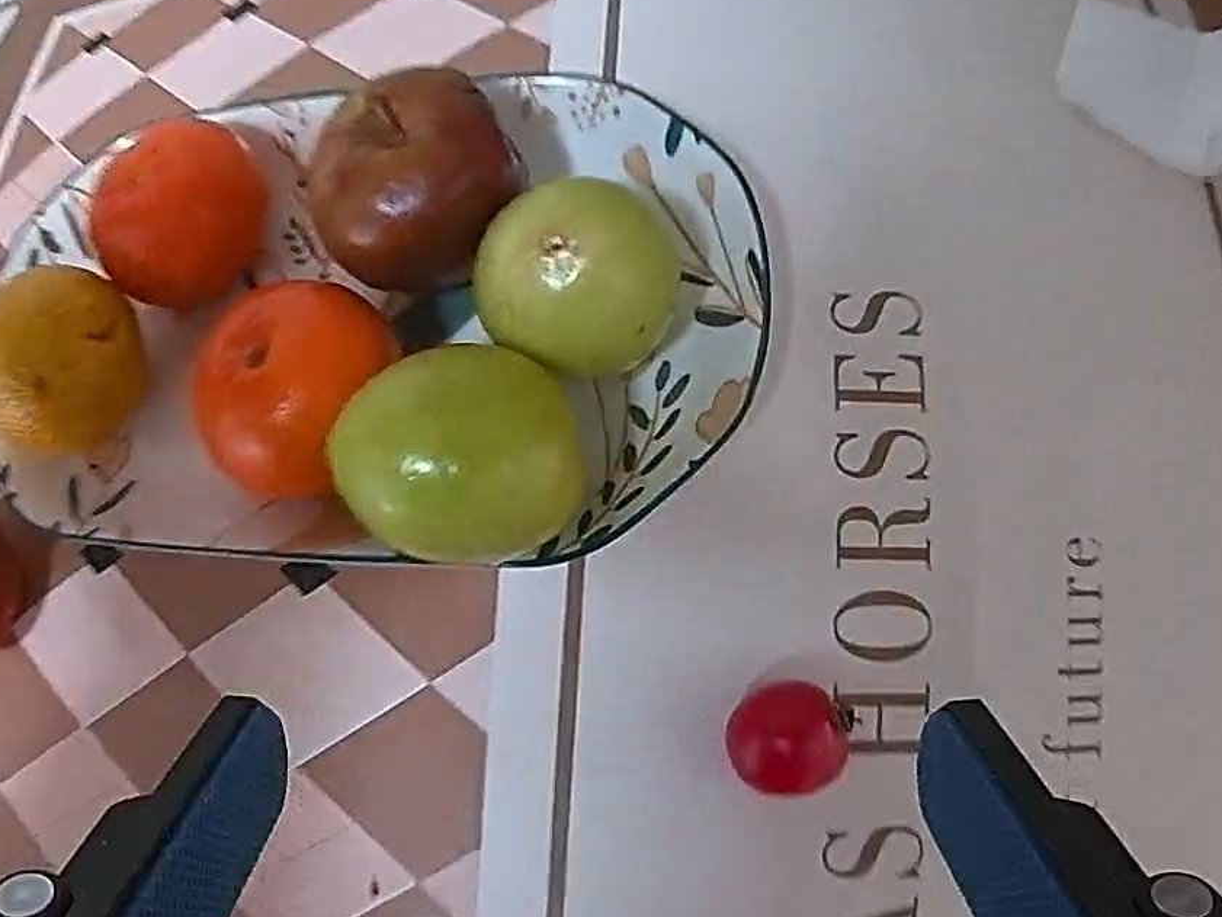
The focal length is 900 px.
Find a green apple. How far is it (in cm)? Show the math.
Pixel: (455, 452)
Endpoints: (338, 490), (576, 424)
Span in the image = √((576 - 338)² + (490 - 424)²) = 247 px
True span ≈ 6.0 cm
Depth = focal length · true span / span in the image = 900 · 6.0 / 247 = 21.9 cm
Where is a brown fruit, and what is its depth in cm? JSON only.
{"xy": [414, 163], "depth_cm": 22.8}
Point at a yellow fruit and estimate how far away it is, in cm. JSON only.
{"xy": [60, 348], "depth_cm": 23.2}
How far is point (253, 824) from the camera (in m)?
0.102
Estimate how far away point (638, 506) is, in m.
0.232
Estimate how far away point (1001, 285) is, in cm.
26.6
